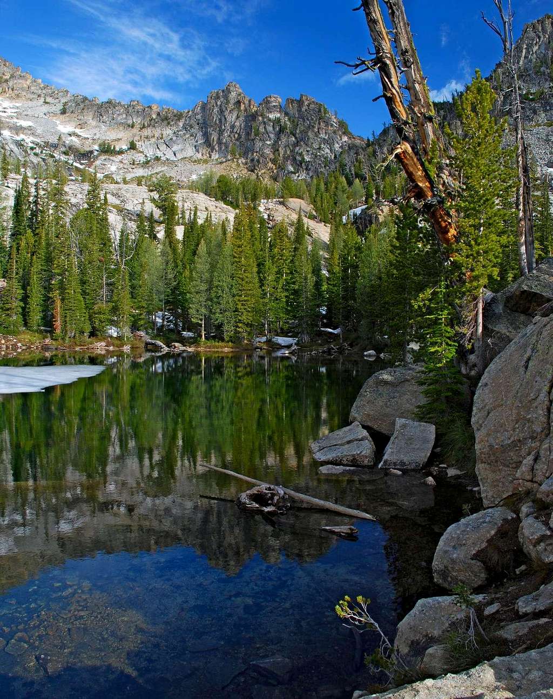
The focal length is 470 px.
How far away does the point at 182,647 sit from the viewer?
22.9 ft

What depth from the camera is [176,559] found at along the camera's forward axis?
963cm

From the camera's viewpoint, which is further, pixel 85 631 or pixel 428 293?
pixel 428 293

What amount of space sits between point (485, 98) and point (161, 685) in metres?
19.4

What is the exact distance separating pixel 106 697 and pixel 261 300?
73.7 meters

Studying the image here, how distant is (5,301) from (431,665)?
83.2 metres

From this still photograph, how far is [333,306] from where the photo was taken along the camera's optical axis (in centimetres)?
7656

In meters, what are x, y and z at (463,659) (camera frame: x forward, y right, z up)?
(4.67, 1.84, -3.06)

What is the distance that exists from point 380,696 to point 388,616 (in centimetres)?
393

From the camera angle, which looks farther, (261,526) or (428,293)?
(428,293)

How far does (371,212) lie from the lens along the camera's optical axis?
1427 cm

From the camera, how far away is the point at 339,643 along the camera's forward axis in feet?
23.2

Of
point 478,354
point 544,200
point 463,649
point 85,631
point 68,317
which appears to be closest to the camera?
point 463,649

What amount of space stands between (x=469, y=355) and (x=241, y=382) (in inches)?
859

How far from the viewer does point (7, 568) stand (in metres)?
9.18

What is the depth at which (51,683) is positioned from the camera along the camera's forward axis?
6.27 m

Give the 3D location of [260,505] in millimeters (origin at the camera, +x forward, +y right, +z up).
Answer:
(12227, -412, -4037)

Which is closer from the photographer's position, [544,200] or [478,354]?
[478,354]

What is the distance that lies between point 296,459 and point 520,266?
12.6 meters

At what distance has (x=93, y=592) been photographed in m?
8.41

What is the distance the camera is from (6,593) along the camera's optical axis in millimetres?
8320

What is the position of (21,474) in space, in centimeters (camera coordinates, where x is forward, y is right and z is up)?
(1488, -802, -394)

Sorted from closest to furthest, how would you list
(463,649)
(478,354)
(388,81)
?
1. (463,649)
2. (388,81)
3. (478,354)
